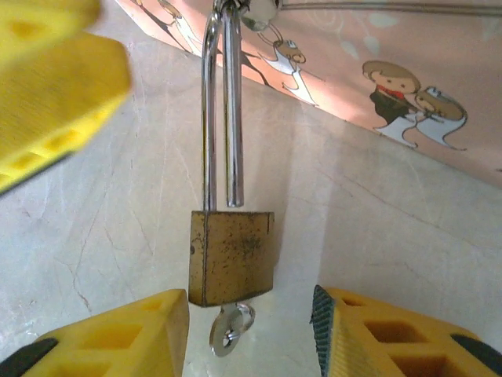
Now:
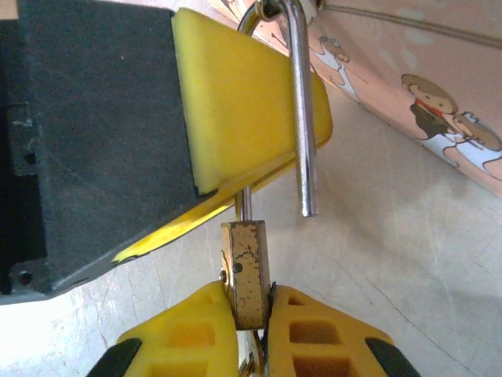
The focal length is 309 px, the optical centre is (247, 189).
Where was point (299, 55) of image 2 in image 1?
moved
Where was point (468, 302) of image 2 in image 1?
[430, 177]
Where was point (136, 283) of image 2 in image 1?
[115, 236]
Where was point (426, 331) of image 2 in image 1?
[400, 208]
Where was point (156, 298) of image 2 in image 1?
[139, 244]
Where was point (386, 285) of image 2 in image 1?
[362, 179]
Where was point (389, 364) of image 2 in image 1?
on the gripper
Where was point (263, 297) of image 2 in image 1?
on the gripper
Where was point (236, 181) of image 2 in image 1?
moved
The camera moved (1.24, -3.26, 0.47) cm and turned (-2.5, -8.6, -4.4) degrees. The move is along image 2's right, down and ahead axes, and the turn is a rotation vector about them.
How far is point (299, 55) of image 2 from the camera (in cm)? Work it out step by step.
In image 1: it moved, so can't triangulate
Depth ≈ 6.6 cm
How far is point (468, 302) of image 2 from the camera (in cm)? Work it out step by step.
In image 1: (430, 177)
Lens distortion: small
Without the rotation = (430, 177) rotated by (2.5, 8.6, 4.4) degrees = (501, 179)
Disparity in y = 179 - 302 = -123 px
Pixels from centre = 179 - 189 = -10 px
Depth = (focal length × move down - pixels from centre × move ahead) / disparity = (309 × (-3.26) - (-10) × 0.47) / (-123) = (-1007.34 - (-4.7)) / (-123) = -1002.64 / (-123) = 8.2 cm
